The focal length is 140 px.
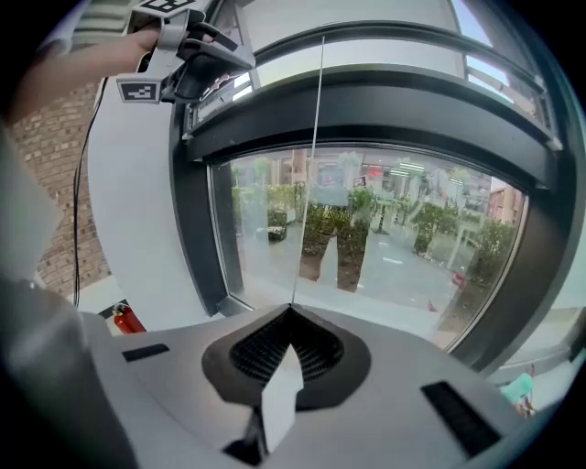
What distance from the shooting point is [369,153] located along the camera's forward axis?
222 millimetres

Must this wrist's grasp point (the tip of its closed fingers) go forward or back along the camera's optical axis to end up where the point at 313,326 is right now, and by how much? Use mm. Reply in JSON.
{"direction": "back", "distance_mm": 31}

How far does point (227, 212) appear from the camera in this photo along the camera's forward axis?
0.46 m

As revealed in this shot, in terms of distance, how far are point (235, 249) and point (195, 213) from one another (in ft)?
0.63

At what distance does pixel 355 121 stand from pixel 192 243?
542mm

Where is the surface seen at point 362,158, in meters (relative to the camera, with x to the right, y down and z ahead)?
(0.135, -0.151, 0.233)

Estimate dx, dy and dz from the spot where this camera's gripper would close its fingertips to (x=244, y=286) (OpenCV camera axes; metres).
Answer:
(-0.191, 0.155, 0.422)

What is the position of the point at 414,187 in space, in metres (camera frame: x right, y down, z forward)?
(0.233, -0.092, 0.206)

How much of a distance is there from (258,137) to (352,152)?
0.18m

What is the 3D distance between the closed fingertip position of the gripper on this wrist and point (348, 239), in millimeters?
242

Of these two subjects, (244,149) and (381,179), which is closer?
(381,179)

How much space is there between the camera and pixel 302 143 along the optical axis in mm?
242

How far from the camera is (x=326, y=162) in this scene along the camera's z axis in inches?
10.58

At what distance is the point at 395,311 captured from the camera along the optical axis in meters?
0.28

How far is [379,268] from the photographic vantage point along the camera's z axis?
284 millimetres

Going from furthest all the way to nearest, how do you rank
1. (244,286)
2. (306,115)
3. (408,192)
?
(244,286) > (408,192) > (306,115)

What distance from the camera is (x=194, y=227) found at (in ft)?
1.37

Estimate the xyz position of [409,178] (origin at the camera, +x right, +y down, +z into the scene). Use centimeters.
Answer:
(22.2, -10.8, 20.5)

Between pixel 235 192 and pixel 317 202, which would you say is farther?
pixel 235 192

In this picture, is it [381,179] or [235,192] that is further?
[235,192]

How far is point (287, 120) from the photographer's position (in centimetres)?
18.5

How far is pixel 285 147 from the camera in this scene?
26.9 cm

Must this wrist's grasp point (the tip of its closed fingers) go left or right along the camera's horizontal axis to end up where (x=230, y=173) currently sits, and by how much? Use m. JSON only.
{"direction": "left", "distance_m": 0.194}

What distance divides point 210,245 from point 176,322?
14.08 inches

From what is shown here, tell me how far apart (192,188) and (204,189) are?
44mm

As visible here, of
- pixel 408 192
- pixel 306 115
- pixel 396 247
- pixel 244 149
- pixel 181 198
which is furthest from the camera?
pixel 181 198

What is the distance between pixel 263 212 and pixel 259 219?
0.03 metres
